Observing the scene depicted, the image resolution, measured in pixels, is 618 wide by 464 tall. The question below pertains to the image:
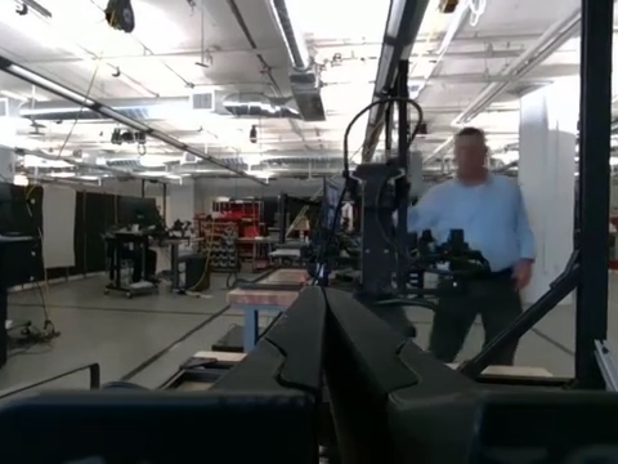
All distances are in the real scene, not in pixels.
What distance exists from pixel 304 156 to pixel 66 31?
309.6 cm

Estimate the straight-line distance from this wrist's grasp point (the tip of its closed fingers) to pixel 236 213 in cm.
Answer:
563.9

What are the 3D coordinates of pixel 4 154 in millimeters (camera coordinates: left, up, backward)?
(3872, 991, -5099)

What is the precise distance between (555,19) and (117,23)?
3.69 m

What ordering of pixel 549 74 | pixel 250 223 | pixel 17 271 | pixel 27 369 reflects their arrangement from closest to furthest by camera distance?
pixel 27 369 → pixel 17 271 → pixel 549 74 → pixel 250 223

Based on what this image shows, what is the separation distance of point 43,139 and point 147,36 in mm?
2644

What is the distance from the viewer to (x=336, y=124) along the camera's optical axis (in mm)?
5737

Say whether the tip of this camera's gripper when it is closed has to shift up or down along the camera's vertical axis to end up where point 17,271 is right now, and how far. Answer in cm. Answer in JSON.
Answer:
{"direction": "down", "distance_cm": 33.3}

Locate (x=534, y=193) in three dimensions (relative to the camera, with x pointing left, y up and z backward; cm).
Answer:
(-253.9, 42.7, -478.6)

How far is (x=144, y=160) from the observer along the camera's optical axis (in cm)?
577.6

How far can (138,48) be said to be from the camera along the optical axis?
4.08 metres

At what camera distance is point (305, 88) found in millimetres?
4500

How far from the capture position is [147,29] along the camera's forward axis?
3787 millimetres

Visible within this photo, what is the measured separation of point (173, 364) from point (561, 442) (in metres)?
3.43

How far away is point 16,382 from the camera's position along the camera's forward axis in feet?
8.88

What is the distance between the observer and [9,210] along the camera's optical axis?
11.986 ft

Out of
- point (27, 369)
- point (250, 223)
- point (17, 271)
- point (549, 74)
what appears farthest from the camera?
point (250, 223)

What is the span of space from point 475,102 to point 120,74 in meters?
4.13

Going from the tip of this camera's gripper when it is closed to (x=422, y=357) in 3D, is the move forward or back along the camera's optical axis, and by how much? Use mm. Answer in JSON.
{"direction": "back", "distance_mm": 41}

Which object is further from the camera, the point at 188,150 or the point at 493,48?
the point at 188,150

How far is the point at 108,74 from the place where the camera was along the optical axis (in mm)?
4522

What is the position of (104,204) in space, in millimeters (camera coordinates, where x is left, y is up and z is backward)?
(2866, 388, -5720)

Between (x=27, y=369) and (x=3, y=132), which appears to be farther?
(x=3, y=132)

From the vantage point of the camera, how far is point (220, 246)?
18.367 feet

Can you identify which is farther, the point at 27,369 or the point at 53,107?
the point at 53,107

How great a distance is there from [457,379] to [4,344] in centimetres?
384.2

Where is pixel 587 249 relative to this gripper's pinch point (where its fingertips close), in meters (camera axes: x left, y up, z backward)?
(-0.465, -0.010, -0.610)
